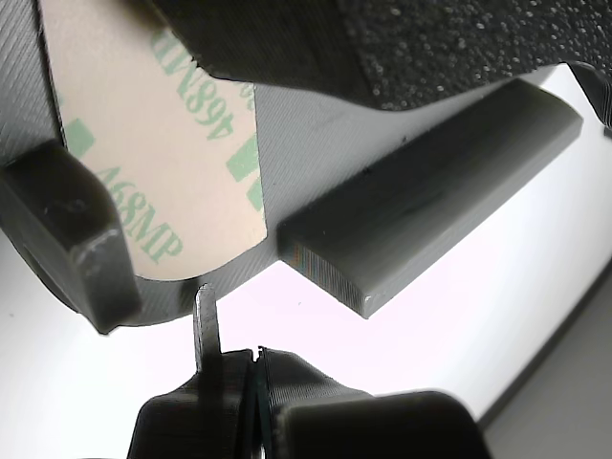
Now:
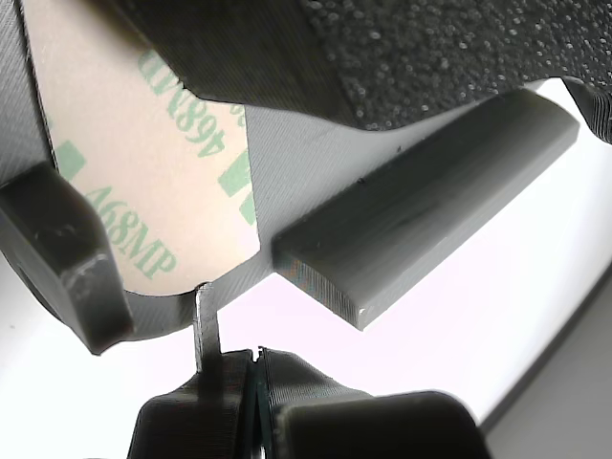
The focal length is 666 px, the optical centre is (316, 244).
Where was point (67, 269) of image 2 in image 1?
[77, 244]
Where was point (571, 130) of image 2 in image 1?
[574, 125]
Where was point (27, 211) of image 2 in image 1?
[36, 187]
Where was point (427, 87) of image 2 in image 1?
[444, 67]
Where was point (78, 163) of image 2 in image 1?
[88, 141]
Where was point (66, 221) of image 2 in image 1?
[76, 196]
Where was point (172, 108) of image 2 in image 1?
[182, 89]
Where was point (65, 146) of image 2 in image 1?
[75, 124]
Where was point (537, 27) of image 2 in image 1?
[553, 10]
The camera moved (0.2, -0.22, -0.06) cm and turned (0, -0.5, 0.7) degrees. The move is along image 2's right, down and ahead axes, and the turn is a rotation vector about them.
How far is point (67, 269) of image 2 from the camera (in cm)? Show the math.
Same point in image 1: (77, 244)
Lens distortion: too large to triangulate
Depth ≈ 6.1 cm
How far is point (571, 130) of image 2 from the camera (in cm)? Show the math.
Same point in image 1: (574, 125)
Lens distortion: too large to triangulate
Depth ≈ 15.4 cm
